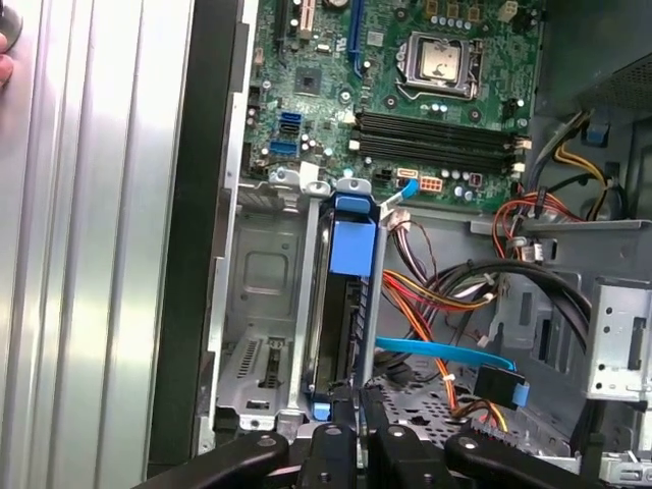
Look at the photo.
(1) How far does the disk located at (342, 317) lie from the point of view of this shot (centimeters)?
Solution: 20.8 cm.
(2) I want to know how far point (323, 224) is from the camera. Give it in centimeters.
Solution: 21.0 cm.
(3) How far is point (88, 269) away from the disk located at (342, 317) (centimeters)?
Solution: 25.3 cm.
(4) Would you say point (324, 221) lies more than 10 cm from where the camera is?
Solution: Yes.
